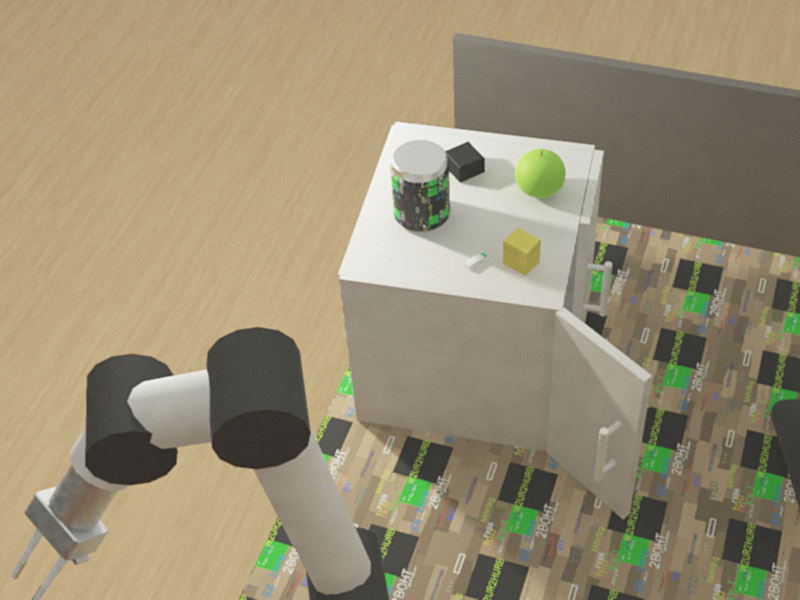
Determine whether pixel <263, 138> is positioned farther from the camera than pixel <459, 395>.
Yes
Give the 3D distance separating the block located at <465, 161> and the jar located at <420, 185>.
14 centimeters
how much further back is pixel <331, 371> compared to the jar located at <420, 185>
137 centimeters
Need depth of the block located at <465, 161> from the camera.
178 centimeters
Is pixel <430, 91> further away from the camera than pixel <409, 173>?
Yes
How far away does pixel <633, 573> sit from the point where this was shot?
172 centimeters
